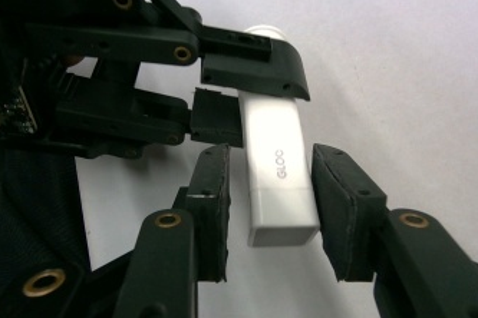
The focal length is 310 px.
In the real world, how wide is the white glue stick in cm?

2cm

Please tell me how long the white glue stick is. Use cm.

5cm

Find the distance between the white glue stick and the camera. Use cm.

9cm

